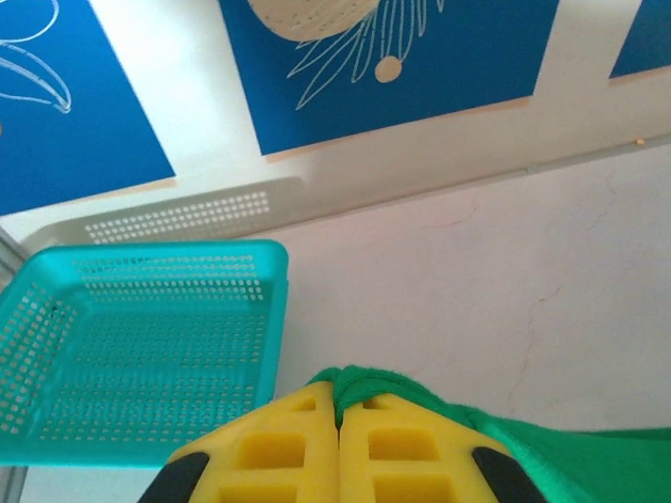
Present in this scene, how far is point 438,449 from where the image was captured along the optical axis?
64mm

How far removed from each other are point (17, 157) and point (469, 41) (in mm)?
588

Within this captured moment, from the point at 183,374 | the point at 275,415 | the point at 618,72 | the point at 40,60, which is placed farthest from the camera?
the point at 618,72

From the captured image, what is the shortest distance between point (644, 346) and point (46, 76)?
752mm

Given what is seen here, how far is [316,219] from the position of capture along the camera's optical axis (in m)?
0.691

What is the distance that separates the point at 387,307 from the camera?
56.7cm

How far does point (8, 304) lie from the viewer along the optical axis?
502mm

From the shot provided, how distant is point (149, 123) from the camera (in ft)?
1.711

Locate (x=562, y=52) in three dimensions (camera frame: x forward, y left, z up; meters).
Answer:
(0.584, -0.319, 0.279)

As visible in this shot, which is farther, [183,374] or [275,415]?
[183,374]

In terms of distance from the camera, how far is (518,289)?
22.16 inches

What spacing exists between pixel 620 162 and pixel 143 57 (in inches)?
28.97

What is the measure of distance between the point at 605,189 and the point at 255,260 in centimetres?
55.9

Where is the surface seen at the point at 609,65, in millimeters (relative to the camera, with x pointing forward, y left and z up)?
(617, -407, 276)

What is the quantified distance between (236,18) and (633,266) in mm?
595

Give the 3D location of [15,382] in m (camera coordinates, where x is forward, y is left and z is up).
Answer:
(0.497, 0.383, -0.157)

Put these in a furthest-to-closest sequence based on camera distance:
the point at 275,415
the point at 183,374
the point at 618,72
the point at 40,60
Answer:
1. the point at 618,72
2. the point at 183,374
3. the point at 40,60
4. the point at 275,415

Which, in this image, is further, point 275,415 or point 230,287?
point 230,287

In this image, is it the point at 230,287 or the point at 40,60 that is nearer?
the point at 40,60

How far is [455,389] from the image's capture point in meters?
0.487

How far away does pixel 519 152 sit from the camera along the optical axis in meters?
0.703

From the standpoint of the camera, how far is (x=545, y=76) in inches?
23.83

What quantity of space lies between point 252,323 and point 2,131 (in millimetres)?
374
